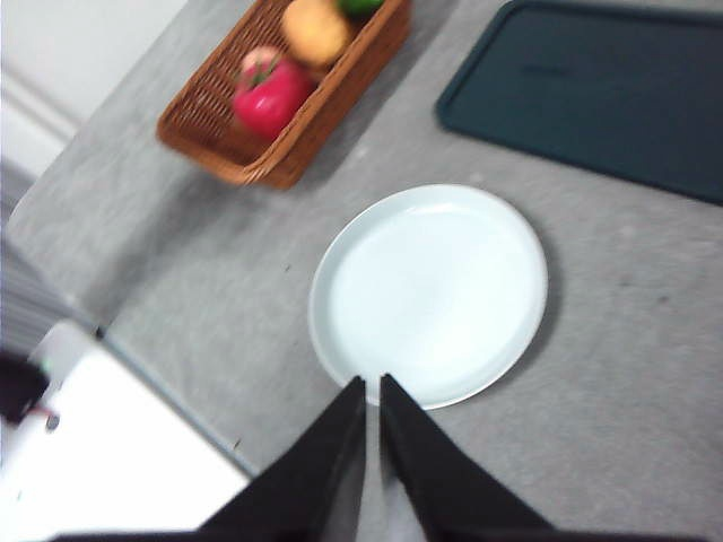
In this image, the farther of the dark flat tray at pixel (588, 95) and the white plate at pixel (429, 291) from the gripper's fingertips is the dark flat tray.
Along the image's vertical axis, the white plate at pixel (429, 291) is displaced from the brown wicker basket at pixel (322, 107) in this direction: down.
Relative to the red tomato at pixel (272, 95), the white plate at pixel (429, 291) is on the right in the image.
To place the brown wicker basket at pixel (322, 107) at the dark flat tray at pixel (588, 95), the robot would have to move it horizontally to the right in the image.
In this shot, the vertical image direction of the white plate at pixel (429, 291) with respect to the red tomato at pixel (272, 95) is down.
